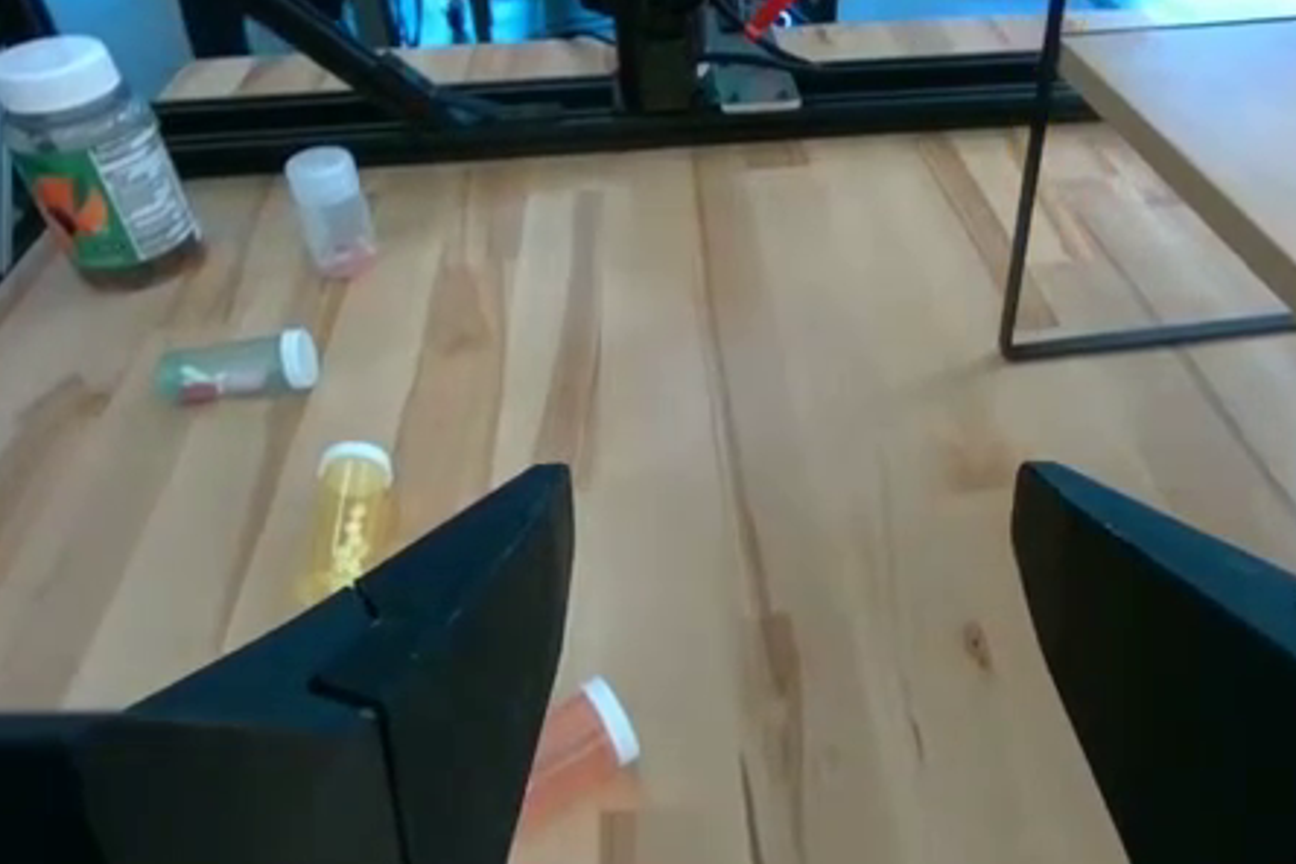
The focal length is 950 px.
Suppose the robot is aiming for the yellow vial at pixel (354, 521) but is positioned above the bottle at pixel (80, 129) by mistake. To fix this, should it move right or left?
right

If the image is covered over from the top downward, is the bottle at pixel (80, 129) hidden before the yellow vial?
yes

To keep the yellow vial in the shot while discarding one half, left or right, which half goes?
right

Suppose the planner flips the frame vertically. Which side, right or left, holds the bottle at pixel (80, 129)?
left

